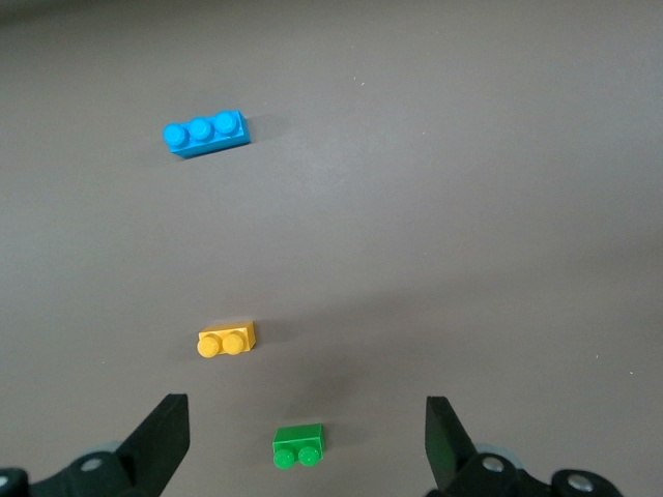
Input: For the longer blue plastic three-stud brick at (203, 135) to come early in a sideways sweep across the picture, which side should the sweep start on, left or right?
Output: left
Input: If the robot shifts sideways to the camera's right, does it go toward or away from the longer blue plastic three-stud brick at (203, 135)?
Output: away from
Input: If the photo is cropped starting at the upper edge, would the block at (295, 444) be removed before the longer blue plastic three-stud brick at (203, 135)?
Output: no
